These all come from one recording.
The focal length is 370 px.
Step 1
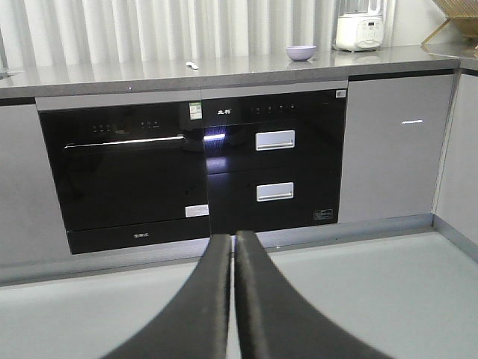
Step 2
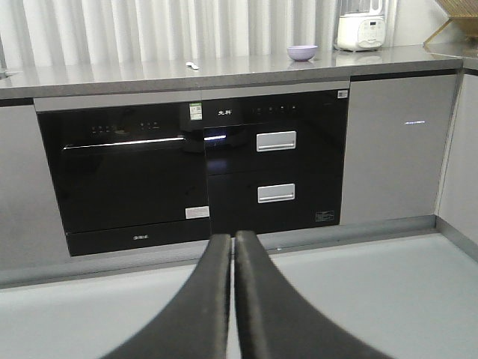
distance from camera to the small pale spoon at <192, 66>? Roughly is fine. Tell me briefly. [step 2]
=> Roughly 1.6m from the viewpoint.
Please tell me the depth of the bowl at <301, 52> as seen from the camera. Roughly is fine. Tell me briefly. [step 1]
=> 1.6m.
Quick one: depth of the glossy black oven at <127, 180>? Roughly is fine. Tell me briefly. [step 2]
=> Depth: 1.4m.
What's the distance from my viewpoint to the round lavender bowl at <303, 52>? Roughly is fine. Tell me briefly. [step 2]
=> Depth: 1.5m.
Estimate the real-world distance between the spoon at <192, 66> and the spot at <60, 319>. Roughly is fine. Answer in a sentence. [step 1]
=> It's about 1.1m.
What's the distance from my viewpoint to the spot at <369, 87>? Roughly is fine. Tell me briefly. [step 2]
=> Estimated at 1.5m.
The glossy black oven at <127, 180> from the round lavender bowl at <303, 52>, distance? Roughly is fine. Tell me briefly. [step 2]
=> Around 0.9m, point to point.
